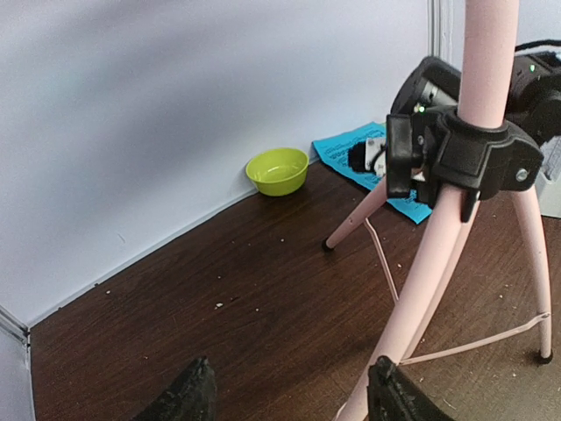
[request] What lateral offset separates the pink leg at (527, 205) from the gripper's fingertips?
[reply] right by 11.4 centimeters
[request] fingers to the tripod how far
[reply] 9.8 centimeters
[request] Along the direction of approach, how far does the pink leg at (527, 205) lie ahead of the tips?
[reply] 4.2 centimeters
[request] What's the image-vertical offset of the pink leg at (527, 205) from the gripper's line in the wrist camera?
[reply] up by 4.7 centimeters
